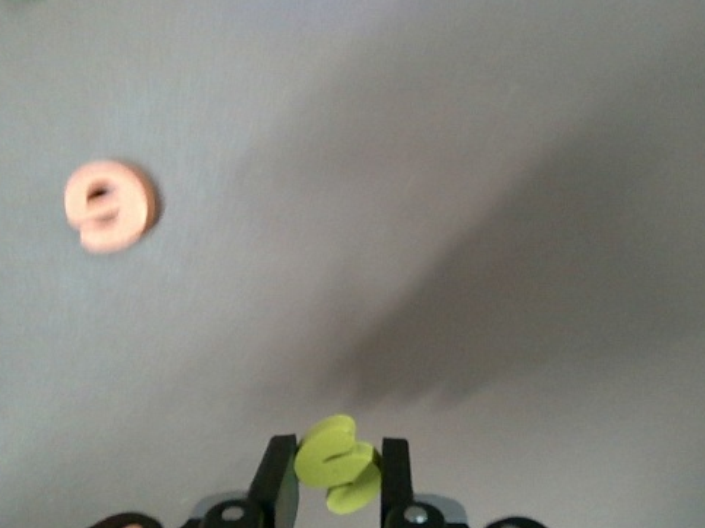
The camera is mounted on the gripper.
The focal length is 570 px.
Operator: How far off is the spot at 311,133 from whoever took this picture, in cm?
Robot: 18.6 cm
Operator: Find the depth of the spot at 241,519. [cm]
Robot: 11.7 cm
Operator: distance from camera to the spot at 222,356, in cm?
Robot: 20.0 cm
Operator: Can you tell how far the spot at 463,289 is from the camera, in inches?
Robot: 7.7 in
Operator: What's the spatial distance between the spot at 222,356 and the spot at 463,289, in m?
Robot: 0.088 m
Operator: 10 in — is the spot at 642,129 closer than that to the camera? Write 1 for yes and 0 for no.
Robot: 1
